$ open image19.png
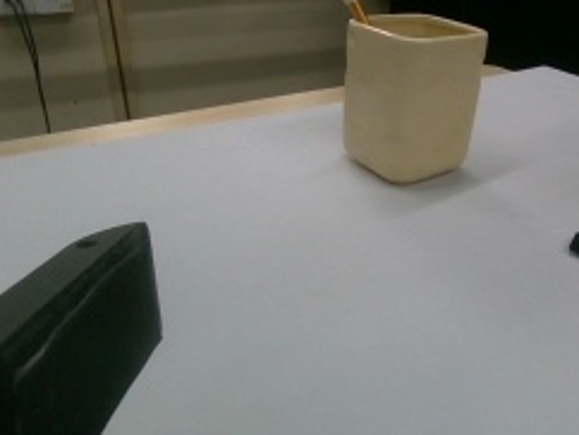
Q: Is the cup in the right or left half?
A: Right
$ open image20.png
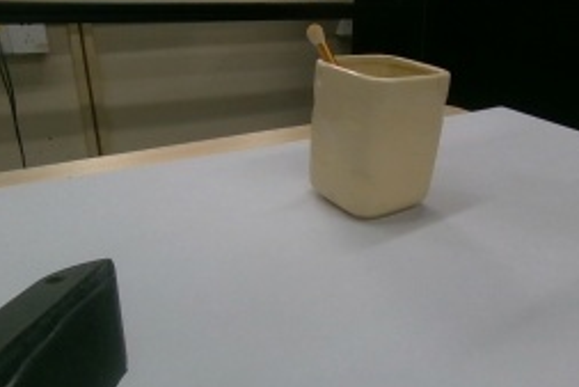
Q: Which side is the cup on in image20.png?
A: Right
